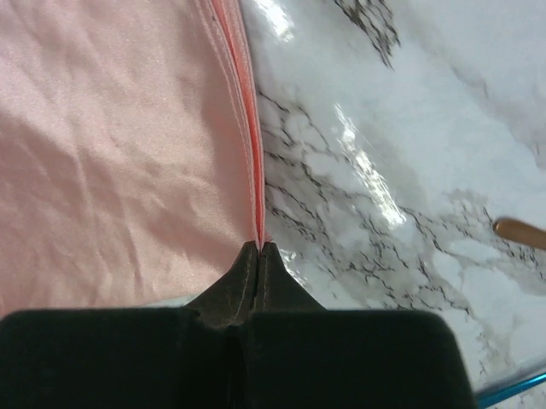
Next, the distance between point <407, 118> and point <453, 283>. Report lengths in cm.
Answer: 10.0 cm.
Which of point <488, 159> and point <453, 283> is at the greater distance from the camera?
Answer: Point <453, 283>.
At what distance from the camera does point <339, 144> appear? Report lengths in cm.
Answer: 16.5 cm.
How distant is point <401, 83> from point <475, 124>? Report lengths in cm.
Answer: 4.2 cm.
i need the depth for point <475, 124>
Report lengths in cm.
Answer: 15.9 cm.
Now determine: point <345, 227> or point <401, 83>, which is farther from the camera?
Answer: Point <345, 227>.
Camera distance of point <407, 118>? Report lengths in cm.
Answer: 15.9 cm.
